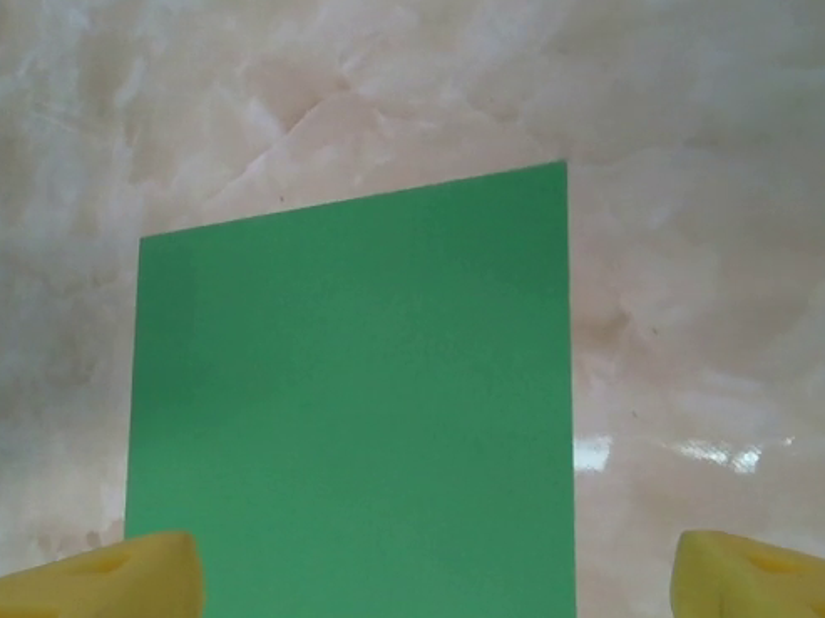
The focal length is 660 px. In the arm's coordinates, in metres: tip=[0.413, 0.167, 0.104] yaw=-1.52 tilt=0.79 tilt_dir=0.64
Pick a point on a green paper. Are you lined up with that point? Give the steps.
Green paper: at (353, 374)
Spot straight below the gripper: (606, 503)
Gap right in the picture ≈ -0.081 m
Gap up in the picture ≈ 0.037 m
Picture right, in the arm's axes = (cos(yaw), sin(yaw)) = (cos(-1.52), sin(-1.52)) = (0.051, -0.999)
Picture up, in the arm's axes = (-sin(yaw), cos(yaw)) = (0.999, 0.051)
Move = gap right · picture right + gap up · picture up = -0.081 · (0.051, -0.999) + 0.037 · (0.999, 0.051) = (0.033, 0.083) m
Goal = tip + move = (0.413, 0.167) + (0.033, 0.083) = (0.446, 0.250) m
Length of the move = √(0.033² + 0.083²) = 0.089 m
Lined up (within 0.02 m)? 0.089 ≥ 0.02, so no
